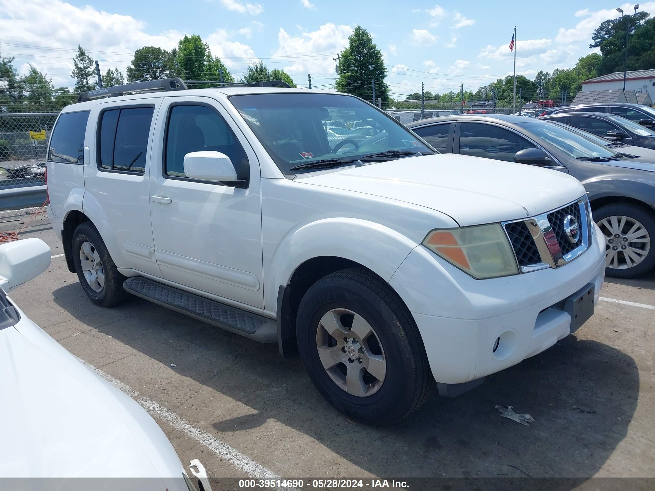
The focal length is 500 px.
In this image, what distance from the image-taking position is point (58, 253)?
7.47m

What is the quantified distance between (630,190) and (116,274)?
500 cm

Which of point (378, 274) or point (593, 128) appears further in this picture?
point (593, 128)

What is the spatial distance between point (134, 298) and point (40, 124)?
7.89 m

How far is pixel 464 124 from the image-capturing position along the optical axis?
20.0 feet

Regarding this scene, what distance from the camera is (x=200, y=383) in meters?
3.48

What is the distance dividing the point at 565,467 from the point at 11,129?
11.9m

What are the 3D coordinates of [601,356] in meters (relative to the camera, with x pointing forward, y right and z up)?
(3.51, 1.91, -0.78)

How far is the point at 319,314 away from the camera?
2852mm

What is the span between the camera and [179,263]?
3799 mm

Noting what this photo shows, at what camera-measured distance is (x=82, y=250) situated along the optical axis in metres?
4.99

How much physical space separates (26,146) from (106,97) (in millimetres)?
6934

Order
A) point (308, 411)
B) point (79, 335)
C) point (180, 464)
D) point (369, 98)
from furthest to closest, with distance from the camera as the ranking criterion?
1. point (369, 98)
2. point (79, 335)
3. point (308, 411)
4. point (180, 464)

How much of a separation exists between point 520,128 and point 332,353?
13.4ft

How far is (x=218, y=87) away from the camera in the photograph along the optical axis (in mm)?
4207

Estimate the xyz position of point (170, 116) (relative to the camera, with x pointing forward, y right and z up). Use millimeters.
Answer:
(3885, -1213, 997)

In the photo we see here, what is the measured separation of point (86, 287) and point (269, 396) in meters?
2.85

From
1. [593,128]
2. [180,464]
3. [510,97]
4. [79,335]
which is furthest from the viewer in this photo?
[510,97]

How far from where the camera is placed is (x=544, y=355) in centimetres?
356

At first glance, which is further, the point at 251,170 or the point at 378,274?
the point at 251,170

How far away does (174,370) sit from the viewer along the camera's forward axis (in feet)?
12.1

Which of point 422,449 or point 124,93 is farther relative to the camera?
point 124,93

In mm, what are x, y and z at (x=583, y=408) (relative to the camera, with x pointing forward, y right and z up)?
(2928, 1489, -945)
